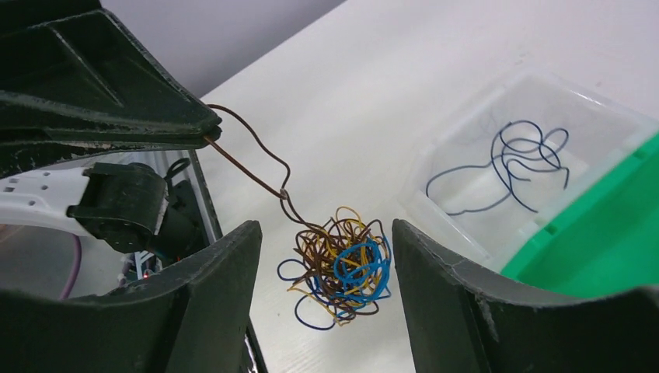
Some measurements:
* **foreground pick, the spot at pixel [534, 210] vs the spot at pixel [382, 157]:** the spot at pixel [534, 210]
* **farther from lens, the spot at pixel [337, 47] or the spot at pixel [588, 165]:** the spot at pixel [337, 47]
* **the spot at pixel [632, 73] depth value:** 14 in
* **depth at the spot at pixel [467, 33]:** 19 in
